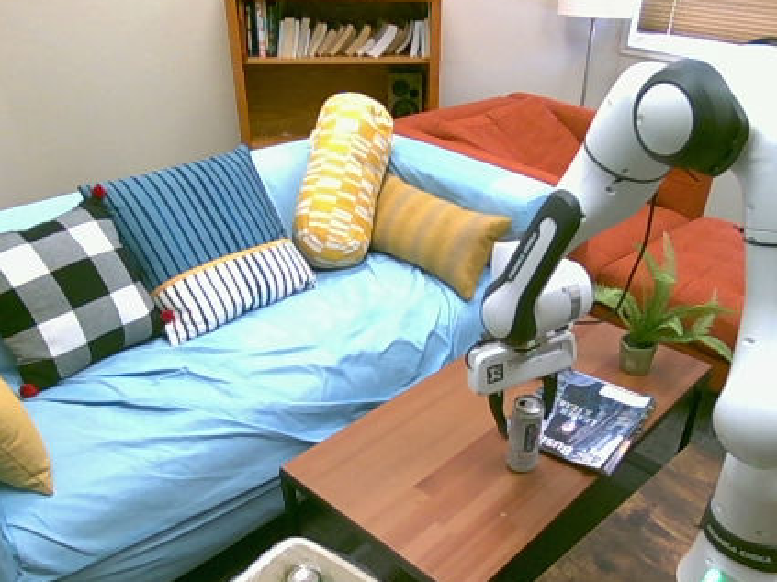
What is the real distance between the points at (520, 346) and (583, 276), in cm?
14.3
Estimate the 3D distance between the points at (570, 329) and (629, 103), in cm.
45.6
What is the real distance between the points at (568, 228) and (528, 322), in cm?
15.4
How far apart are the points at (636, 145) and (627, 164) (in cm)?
2.4
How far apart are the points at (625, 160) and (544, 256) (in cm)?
15.5
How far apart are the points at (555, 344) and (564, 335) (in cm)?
2.4
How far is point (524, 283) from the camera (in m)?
0.985
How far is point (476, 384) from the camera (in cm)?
119.4
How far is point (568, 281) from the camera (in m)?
1.058
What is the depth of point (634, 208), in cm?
90.8
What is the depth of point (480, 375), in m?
1.187
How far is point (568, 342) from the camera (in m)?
1.238
